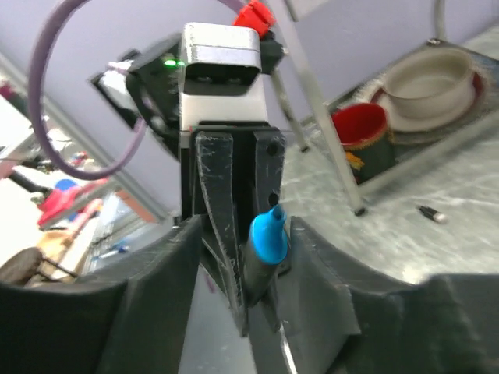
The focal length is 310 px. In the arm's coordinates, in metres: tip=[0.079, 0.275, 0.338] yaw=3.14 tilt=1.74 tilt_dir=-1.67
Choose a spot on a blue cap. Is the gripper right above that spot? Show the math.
Blue cap: at (267, 234)
Going straight down, the gripper lands at: (245, 224)
Offset right in the picture ≈ 0.012 m
Offset up in the picture ≈ -0.013 m
Picture right, in the arm's axes = (cos(yaw), sin(yaw)) = (cos(3.14), sin(3.14)) = (-1.000, 0.002)
Picture up, in the arm's axes = (-sin(yaw), cos(yaw)) = (-0.002, -1.000)
Move = offset right · picture right + offset up · picture up = 0.012 · (-1.000, 0.002) + (-0.013) · (-0.002, -1.000) = (-0.012, 0.013) m
New position = tip + move = (0.079, 0.275) + (-0.012, 0.013) = (0.067, 0.288) m
Length of the move = √((-0.012)² + 0.013²) = 0.018 m
Lined up (within 0.02 m)? 0.018 < 0.02, so yes
